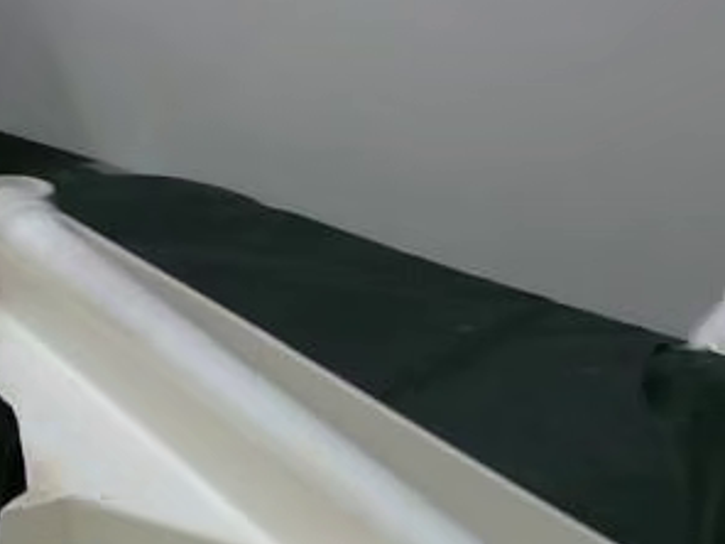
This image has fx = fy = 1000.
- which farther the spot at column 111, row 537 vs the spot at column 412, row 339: spot at column 412, row 339
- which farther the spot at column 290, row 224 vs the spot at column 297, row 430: spot at column 290, row 224
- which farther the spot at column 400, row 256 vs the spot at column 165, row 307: spot at column 400, row 256
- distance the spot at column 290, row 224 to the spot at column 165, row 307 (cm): 24
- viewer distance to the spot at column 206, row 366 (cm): 35
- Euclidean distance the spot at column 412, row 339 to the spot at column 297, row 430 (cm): 16
